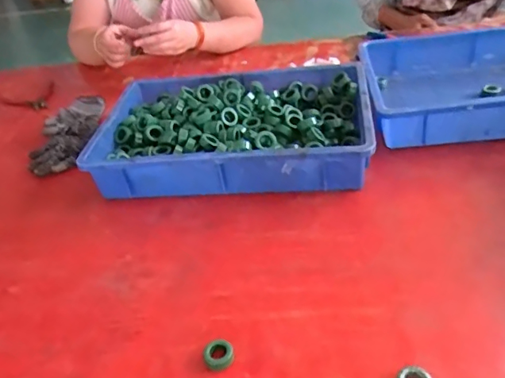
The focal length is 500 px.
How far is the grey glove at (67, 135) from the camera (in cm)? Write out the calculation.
Endpoints: (88, 95), (40, 176)
True span ≈ 18.5 cm
Span in pixels = √((88 − 40)² + (176 − 95)²) = 94 px
Distance = focal length × true span / span in pixels = 500 × 18.5 / 94 = 98.4 cm
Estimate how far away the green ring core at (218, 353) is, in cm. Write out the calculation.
Endpoints: (218, 339), (218, 370)
True span ≈ 3.3 cm
Span in pixels = 370 − 339 = 31 px
Distance = focal length × true span / span in pixels = 500 × 3.3 / 31 = 53.2 cm
